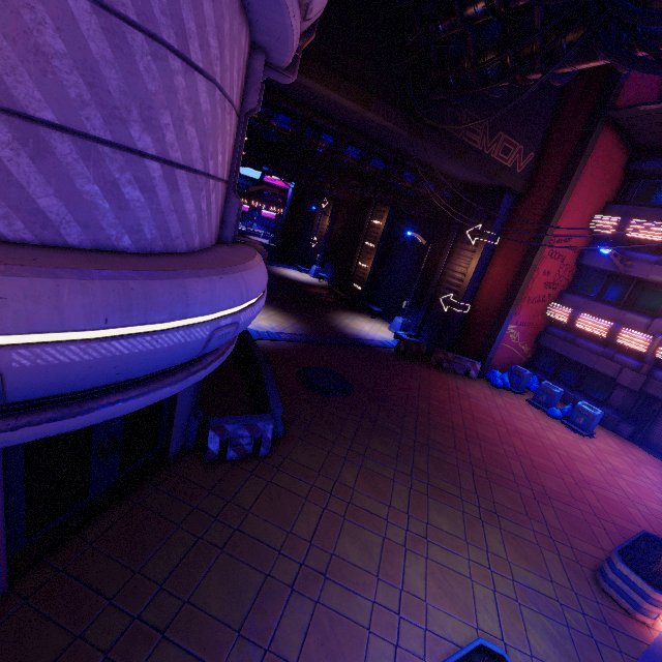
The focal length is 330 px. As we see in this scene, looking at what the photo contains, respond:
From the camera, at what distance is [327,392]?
11.5 meters

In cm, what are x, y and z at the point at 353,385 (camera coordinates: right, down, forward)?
(86, 209, 1274)

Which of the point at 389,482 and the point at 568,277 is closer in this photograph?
the point at 389,482

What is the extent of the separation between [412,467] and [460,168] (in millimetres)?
13191

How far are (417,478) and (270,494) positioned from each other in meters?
4.00

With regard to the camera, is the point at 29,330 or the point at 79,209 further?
the point at 79,209

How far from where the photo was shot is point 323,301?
23.8 m

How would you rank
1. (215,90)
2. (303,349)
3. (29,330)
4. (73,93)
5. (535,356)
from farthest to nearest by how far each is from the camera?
1. (535,356)
2. (303,349)
3. (215,90)
4. (73,93)
5. (29,330)

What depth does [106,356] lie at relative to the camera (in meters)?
2.85

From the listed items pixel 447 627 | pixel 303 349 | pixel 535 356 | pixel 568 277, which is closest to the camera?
pixel 447 627

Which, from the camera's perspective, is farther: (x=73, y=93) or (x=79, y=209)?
(x=79, y=209)

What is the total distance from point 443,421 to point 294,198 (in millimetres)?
35772

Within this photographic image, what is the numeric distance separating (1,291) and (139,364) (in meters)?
1.16

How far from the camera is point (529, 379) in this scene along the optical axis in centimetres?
1717

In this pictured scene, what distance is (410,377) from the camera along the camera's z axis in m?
15.1

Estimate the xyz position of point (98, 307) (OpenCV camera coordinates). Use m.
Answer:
(-1.91, -0.19, 2.72)

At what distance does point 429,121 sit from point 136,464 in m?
11.9

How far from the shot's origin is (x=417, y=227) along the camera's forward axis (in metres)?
22.3

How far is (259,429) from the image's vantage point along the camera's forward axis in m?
7.74

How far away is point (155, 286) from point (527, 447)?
523 inches

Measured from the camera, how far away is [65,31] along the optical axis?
2.58 m

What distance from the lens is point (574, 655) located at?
5621 mm

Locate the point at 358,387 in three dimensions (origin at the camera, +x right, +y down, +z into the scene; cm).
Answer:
(105, 216, 1270)
